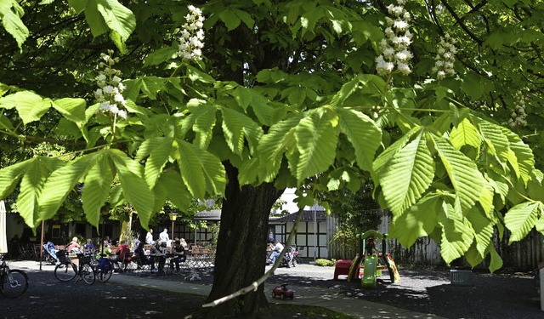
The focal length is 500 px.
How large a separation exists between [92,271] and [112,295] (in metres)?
3.49

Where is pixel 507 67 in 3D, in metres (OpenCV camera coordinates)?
(3.35, -1.31, 7.10)

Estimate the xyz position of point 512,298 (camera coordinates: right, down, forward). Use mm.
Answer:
(6144, 3532, 12703)

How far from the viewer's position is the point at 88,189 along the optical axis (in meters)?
1.56

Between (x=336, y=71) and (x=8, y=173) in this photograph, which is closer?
(x=8, y=173)

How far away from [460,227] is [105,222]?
35842 mm

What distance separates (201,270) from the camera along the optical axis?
20.7m

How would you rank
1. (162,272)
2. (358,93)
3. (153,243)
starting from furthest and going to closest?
(153,243) > (162,272) > (358,93)

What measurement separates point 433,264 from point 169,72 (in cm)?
1969

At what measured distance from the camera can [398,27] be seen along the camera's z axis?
2.38m

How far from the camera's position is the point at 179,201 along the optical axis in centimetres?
193

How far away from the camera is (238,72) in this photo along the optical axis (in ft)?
24.1

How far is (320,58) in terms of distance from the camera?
537 centimetres

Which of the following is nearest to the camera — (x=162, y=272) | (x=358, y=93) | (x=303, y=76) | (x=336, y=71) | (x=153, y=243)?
(x=358, y=93)

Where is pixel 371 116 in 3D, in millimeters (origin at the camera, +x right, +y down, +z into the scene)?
(471, -202, 2369)

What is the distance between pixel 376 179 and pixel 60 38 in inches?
389

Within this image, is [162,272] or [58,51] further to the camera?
[162,272]

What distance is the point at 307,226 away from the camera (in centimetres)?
3066

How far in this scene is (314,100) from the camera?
3863 mm

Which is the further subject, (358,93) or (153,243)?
(153,243)

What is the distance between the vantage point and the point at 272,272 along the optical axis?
110 inches

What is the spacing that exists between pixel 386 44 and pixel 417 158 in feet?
3.84

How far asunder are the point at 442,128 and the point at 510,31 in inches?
148
